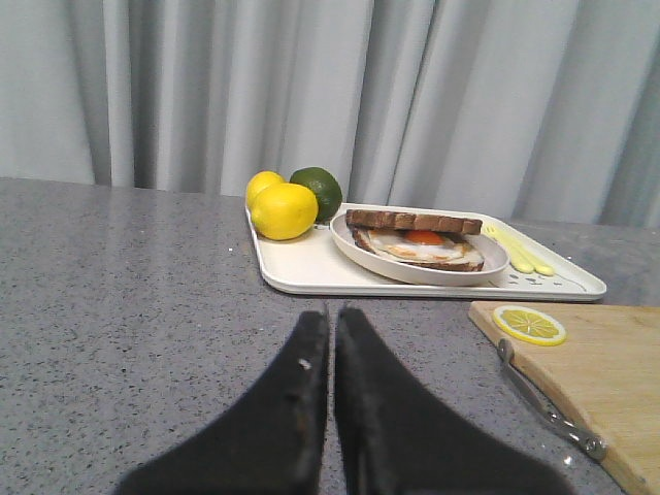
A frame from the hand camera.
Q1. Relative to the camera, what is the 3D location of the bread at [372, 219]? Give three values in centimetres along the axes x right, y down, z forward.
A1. 4.5, -0.6, 54.6

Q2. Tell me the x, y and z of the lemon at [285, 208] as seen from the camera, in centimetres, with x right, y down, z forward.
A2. -5.0, -1.7, 54.7

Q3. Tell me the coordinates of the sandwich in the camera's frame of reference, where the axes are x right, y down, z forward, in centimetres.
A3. 9.7, 1.6, 55.1

